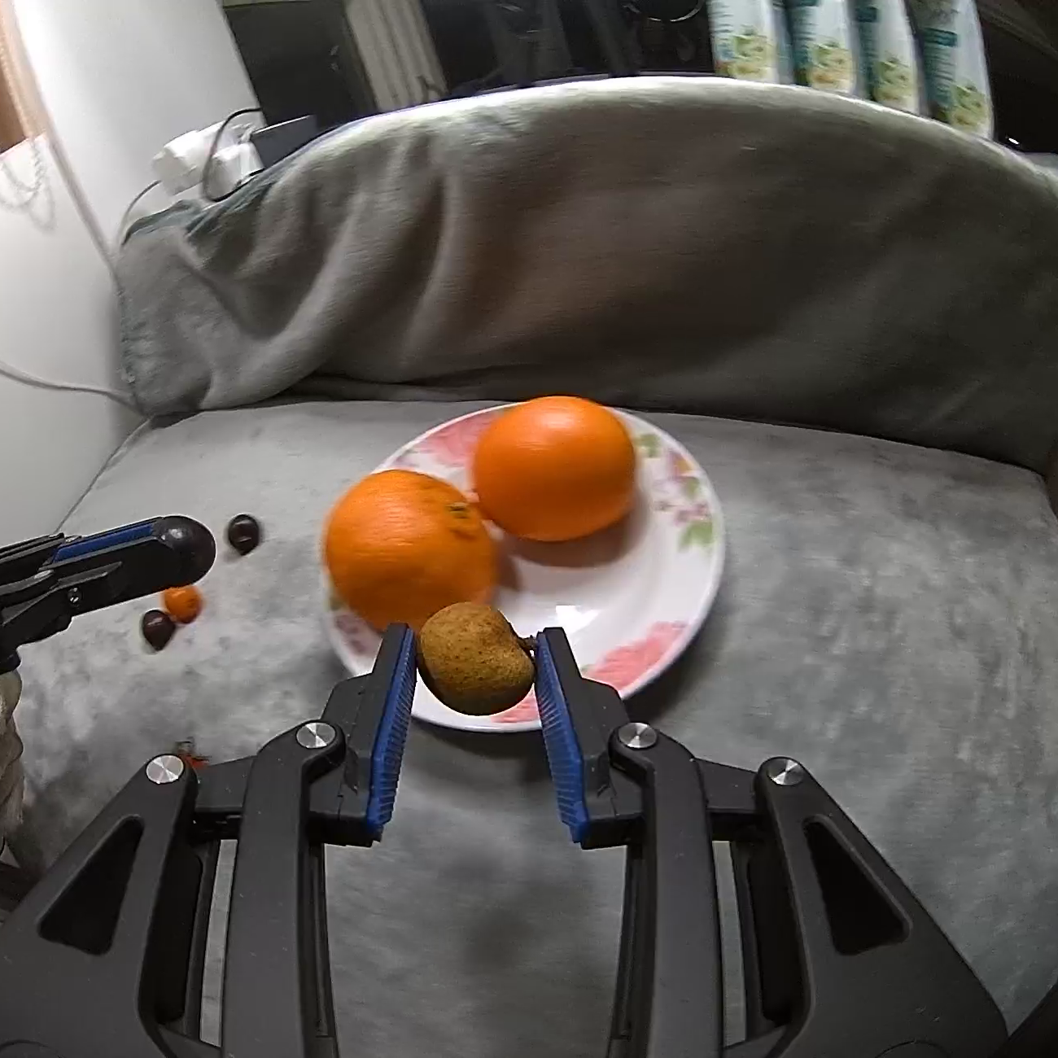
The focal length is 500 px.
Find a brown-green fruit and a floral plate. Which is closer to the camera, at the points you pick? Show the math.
Brown-green fruit: at (475, 662), depth ≈ 10.9 cm
Floral plate: at (634, 589), depth ≈ 20.1 cm
Comparison: 10.9 < 20.1
Answer: brown-green fruit
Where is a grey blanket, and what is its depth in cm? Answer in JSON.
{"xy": [675, 244], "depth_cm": 20.8}
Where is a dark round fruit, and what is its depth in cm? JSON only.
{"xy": [159, 626], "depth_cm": 25.7}
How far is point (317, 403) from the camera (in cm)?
39.0
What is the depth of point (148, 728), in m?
0.22
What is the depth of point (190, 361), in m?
0.42
